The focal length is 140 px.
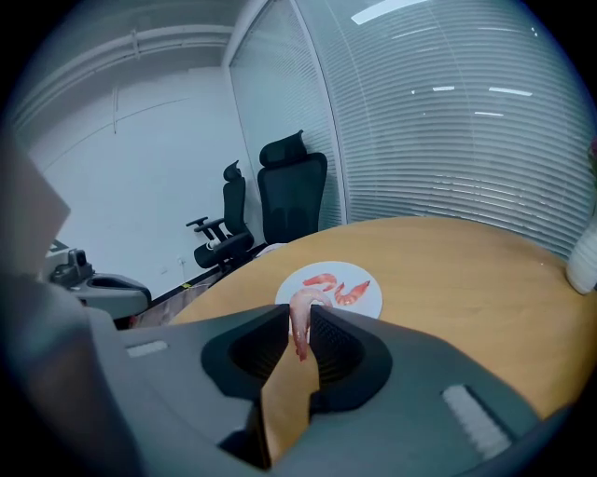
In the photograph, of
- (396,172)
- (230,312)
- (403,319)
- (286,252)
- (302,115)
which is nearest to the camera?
(403,319)

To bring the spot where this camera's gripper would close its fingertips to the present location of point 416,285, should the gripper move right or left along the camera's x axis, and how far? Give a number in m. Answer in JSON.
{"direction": "right", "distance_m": 0.187}

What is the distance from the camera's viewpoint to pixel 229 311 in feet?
0.668

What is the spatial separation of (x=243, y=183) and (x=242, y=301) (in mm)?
1112

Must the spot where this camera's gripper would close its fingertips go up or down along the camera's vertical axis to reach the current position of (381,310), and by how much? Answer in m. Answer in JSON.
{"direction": "down", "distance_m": 0.048}

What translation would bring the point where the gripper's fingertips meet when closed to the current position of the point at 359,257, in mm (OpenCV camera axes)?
(126, -7, 165)

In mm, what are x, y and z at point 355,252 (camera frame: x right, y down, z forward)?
(118, 39, 289)

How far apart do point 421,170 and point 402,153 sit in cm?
9.0

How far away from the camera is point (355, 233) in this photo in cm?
37.1

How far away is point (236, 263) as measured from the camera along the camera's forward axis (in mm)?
1366

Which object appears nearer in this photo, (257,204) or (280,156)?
(280,156)

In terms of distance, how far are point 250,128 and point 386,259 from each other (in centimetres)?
144.7

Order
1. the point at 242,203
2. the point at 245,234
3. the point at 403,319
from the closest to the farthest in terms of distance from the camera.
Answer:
1. the point at 403,319
2. the point at 245,234
3. the point at 242,203

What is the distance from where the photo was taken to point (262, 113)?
0.856 metres

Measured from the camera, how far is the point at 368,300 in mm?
169

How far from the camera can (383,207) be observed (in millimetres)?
559

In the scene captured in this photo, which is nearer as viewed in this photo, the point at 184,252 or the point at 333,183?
the point at 333,183

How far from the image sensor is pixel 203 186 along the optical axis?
1.280 metres

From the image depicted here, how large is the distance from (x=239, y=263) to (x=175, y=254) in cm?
75.1

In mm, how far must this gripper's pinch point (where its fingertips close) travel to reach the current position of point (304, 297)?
11

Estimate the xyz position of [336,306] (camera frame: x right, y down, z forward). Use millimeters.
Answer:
(48, 98, 176)

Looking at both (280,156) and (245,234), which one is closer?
(280,156)

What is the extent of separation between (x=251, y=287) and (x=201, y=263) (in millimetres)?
1141

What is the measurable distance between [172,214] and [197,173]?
49.9 cm

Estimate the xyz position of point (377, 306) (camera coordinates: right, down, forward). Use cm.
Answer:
(9.8, 9.2, 15.6)

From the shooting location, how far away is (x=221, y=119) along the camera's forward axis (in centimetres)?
115.8

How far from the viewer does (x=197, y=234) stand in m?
1.352
